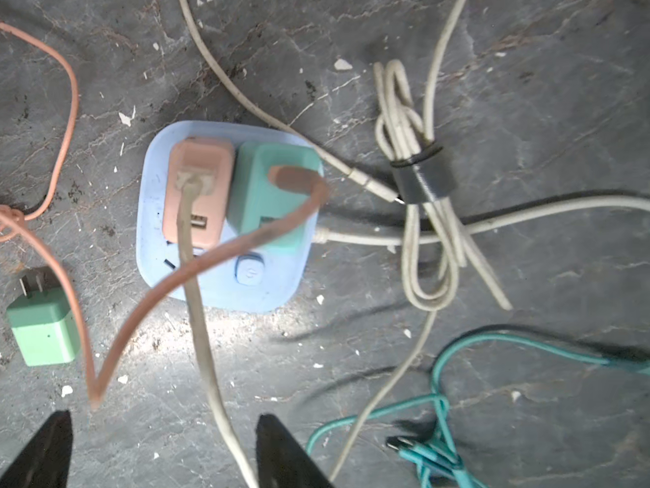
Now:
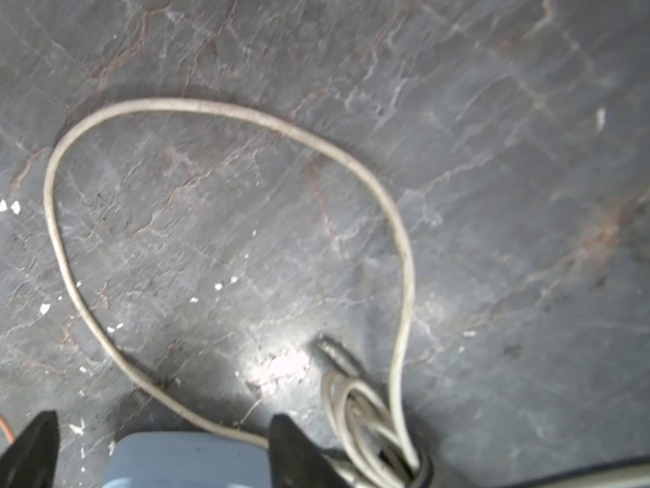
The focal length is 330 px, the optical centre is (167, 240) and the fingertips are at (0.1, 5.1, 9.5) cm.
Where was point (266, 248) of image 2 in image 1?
out of view
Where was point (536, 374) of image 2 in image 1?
[535, 102]
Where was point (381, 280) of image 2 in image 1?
out of view
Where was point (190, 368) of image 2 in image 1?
[260, 59]
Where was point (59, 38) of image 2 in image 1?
out of view
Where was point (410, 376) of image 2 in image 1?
[442, 92]
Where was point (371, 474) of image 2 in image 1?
[396, 141]
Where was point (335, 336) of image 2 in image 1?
[396, 42]
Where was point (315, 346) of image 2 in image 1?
[376, 50]
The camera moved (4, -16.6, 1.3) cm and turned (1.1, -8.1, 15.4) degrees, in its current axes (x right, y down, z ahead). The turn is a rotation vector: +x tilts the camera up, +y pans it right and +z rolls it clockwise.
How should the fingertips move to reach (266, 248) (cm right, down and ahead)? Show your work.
Match in image 1: out of view, so can't triangulate
Estimated depth ≈ 14.1 cm
Right of the camera = (x - centre x) · depth / focal length = (266 - 167) · 14.1 / 330 = 4.2 cm
Down from the camera = (y - centre y) · depth / focal length = (248 - 240) · 14.1 / 330 = 0.3 cm
From the fingertips = (right, down, depth) - fingertips = (4.2, 0.3, 14.1) - (0.1, 5.1, 9.5) = (4.1, -4.8, 4.6) cm
Between the fingers? no
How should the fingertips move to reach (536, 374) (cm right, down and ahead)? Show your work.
Match in image 1: (535, 102)
Lens distortion: small
With the camera's turn undone = (535, 102) rotated by (-1.1, 8.1, -15.4) degrees = (591, -31)
Shift in y = -31 - 374 = -405 px
Pixels from centre = -31 - 240 = -271 px
Depth = (focal length · move down - pixels from centre · move ahead) / shift = (330 · (-16.6) - (-271) · 1.3) / (-405) = (-5478 - (-352.3)) / (-405) = -5125.7 / (-405) = 12.7 cm
Right of the camera ≈ 14.3 cm
Down from the camera ≈ 4.8 cm
From the fingertips = (right, down, depth) - fingertips = (14.3, 4.8, 12.7) - (0.1, 5.1, 9.5) = (14.2, -0.3, 3.2) cm
Between the fingers? no
